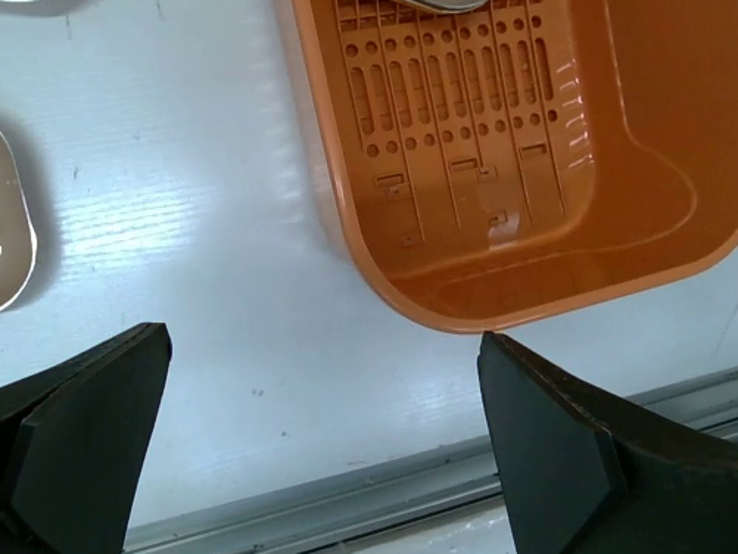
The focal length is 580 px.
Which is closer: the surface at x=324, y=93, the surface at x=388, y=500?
The surface at x=324, y=93.
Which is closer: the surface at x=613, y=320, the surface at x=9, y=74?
The surface at x=9, y=74.
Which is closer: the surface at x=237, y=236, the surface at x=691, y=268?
The surface at x=691, y=268.
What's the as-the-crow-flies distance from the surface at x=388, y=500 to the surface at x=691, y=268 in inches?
11.8 inches.
